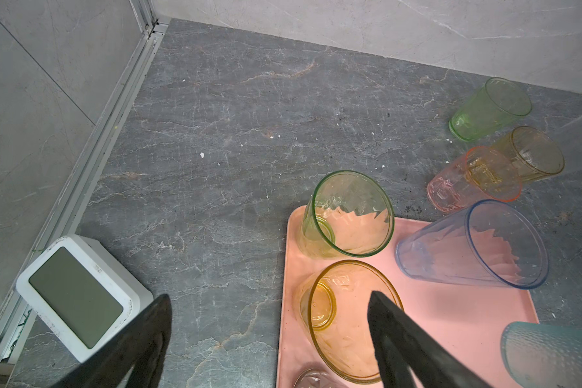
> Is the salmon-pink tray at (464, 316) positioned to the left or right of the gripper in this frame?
Right
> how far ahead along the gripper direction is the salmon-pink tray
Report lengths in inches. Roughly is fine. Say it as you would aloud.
Five inches
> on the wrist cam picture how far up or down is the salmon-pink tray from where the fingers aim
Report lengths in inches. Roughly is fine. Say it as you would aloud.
Nine inches down
